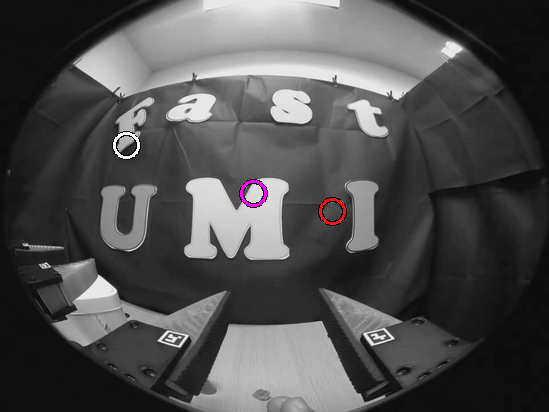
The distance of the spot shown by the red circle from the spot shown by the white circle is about 87.2cm.
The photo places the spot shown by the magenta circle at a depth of 57.8cm.
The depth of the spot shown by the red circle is 59.9cm.
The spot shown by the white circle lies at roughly 53.2cm from the camera.
